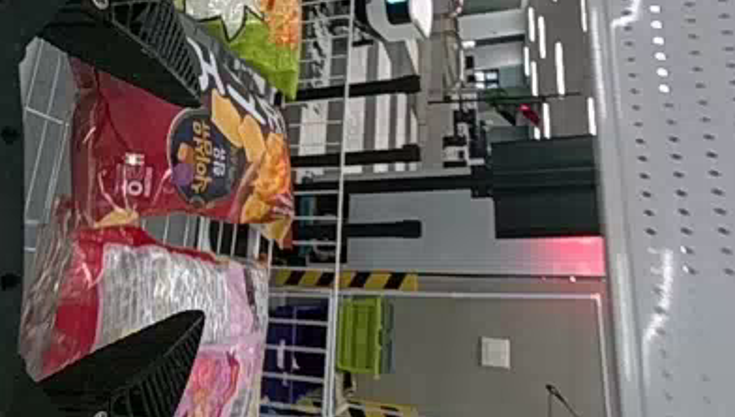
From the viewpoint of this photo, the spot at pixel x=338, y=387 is 1.78m away.
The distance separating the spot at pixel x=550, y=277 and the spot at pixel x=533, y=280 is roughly 0.08m.
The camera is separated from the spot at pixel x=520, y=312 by 1.89m.
